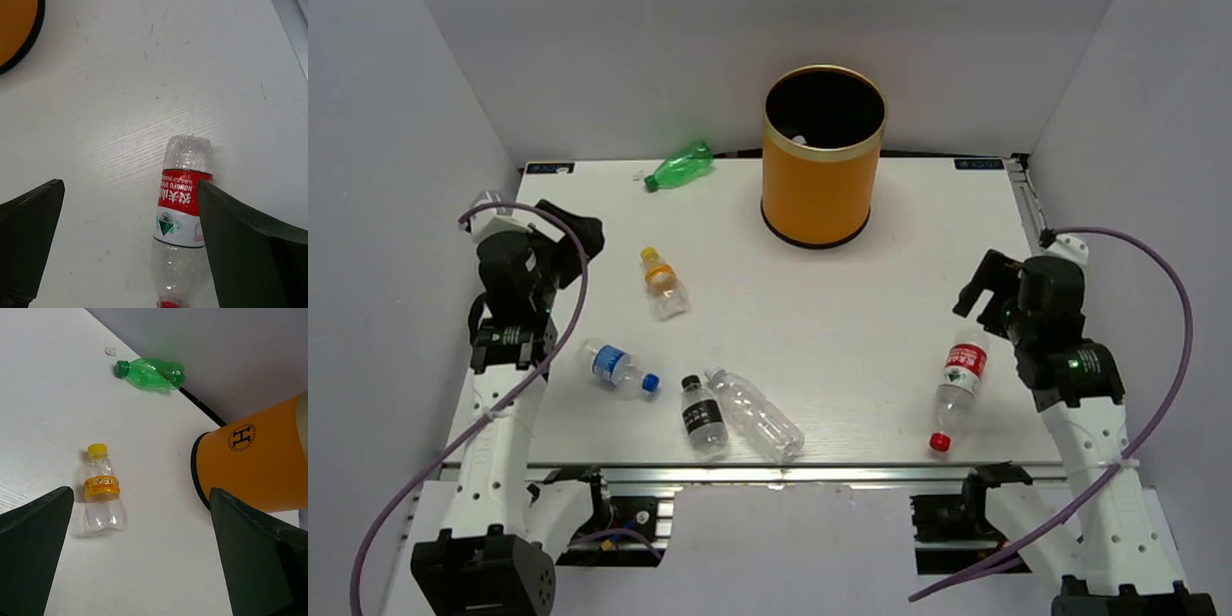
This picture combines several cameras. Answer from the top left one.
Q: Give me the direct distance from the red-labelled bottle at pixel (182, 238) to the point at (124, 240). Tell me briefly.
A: Straight-line distance, the red-labelled bottle at pixel (182, 238) to the point at (124, 240): 4.1 inches.
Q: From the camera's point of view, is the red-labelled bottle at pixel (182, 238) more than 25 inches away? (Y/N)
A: N
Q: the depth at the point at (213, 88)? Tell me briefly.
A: The camera sees the point at (213, 88) at a depth of 14.1 inches.
